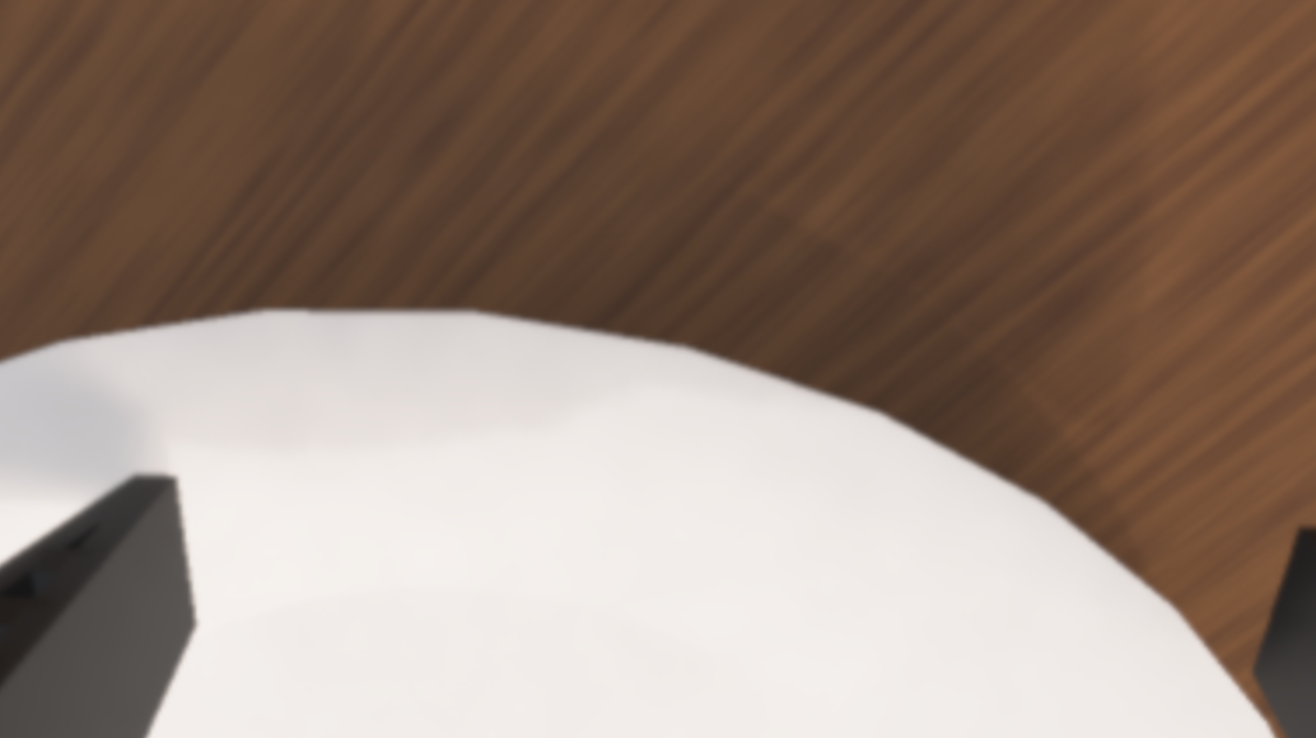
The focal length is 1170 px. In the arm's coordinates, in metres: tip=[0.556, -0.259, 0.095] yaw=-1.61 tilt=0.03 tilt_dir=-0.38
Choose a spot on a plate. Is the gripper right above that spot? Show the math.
Plate: pixel (544, 725)
Going straight down, the gripper lands at: (725, 508)
Gap right in the picture ≈ -0.019 m
Gap up in the picture ≈ -0.040 m
Picture right, in the arm's axes = (cos(yaw), sin(yaw)) = (cos(-1.61), sin(-1.61)) = (-0.039, -0.999)
Picture up, in the arm's axes = (-sin(yaw), cos(yaw)) = (0.999, -0.039)
Move = gap right · picture right + gap up · picture up = -0.019 · (-0.039, -0.999) + (-0.040) · (0.999, -0.039) = (-0.039, 0.021) m
Goal = tip + move = (0.556, -0.259) + (-0.039, 0.021) = (0.517, -0.238) m
Length of the move = √((-0.039)² + 0.021²) = 0.044 m
Lined up (within 0.02 m)? 0.044 ≥ 0.02, so no
